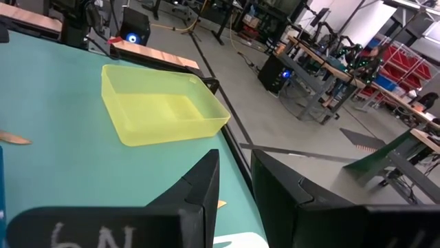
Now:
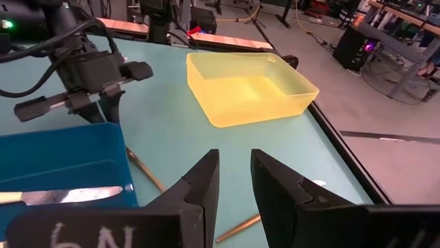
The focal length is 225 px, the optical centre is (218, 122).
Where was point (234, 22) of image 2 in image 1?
[170, 30]
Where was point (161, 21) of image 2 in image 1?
[78, 24]
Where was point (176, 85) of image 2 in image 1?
[87, 97]
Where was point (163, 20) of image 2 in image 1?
[80, 22]
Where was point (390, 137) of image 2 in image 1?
[296, 153]
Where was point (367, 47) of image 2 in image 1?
[284, 74]
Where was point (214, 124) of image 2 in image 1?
[125, 142]
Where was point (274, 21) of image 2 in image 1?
[210, 36]
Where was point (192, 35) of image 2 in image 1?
[114, 43]
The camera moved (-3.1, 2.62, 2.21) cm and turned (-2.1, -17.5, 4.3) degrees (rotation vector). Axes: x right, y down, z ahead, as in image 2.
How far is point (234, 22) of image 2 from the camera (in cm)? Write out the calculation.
In image 1: (170, 30)
Lens distortion: small
Corrected for the turn = (170, 30) rotated by (2.1, 17.5, -4.3) degrees = (232, 24)
Parallax in x = 232 - 234 = -2 px, too small to triangulate
Estimated depth ≈ 376.9 cm
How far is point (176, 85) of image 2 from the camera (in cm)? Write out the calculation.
In image 1: (87, 97)
Lens distortion: small
Corrected for the turn = (87, 97) rotated by (2.1, 17.5, -4.3) degrees = (165, 98)
Parallax in y = 98 - 85 = 13 px
Pixels from centre = 98 - 122 = -24 px
Depth = (focal length · move down - pixels from centre · move ahead) / parallax = (225 · 2.62 - (-24) · 2.21) / 13 = (589.5 - (-53.04)) / 13 = 642.54 / 13 = 49.4 cm
